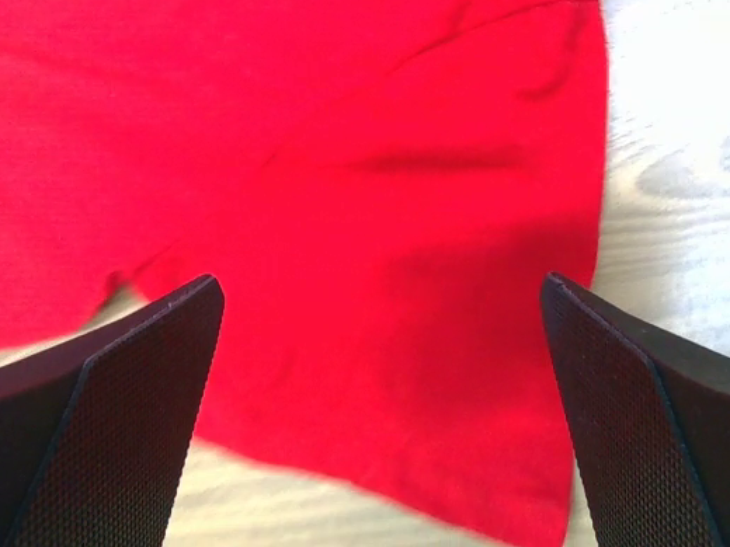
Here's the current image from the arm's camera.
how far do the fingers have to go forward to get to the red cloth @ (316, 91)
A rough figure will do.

9 cm

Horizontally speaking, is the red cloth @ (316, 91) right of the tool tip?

no

